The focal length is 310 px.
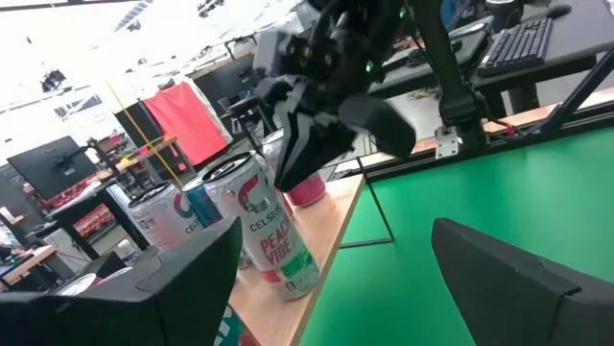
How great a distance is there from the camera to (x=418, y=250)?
52.3 cm

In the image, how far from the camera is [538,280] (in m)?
0.064

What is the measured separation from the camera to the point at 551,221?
1.472ft

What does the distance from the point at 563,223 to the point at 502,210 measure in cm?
8.9

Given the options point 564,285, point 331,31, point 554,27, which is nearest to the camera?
point 564,285

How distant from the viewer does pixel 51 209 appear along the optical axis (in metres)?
2.807

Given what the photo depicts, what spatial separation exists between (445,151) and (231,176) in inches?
23.04

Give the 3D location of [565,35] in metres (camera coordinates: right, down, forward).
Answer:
(0.759, -0.417, 0.913)

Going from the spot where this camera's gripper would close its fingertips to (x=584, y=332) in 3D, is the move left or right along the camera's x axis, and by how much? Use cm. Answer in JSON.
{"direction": "right", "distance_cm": 3.8}

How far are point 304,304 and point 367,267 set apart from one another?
249 mm

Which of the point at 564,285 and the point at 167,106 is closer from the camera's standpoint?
the point at 564,285

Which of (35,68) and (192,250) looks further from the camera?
(35,68)

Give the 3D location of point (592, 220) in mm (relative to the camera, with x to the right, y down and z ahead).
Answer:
(386, 61, 420)

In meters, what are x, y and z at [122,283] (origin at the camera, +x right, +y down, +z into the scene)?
(-0.037, 0.021, 0.061)

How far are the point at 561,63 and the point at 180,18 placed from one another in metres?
5.484

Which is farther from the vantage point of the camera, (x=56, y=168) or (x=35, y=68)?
(x=35, y=68)

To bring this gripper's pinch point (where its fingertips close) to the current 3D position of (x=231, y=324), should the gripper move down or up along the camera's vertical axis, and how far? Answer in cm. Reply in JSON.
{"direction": "down", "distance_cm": 8.9}

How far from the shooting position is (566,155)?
55.6 centimetres

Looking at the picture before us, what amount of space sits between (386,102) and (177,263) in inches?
7.38

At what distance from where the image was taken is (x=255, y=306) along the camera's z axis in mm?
350

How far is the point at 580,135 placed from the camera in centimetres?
58.5

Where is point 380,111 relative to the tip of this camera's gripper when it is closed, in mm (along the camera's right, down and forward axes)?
(39, -64, 108)

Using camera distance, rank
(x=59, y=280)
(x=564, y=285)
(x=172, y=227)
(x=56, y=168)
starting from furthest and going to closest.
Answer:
(x=56, y=168)
(x=59, y=280)
(x=172, y=227)
(x=564, y=285)

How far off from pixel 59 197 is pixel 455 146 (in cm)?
325.5

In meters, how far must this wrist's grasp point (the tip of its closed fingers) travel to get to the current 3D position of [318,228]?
0.332

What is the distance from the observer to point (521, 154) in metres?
0.620

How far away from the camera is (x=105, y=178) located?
3101 mm
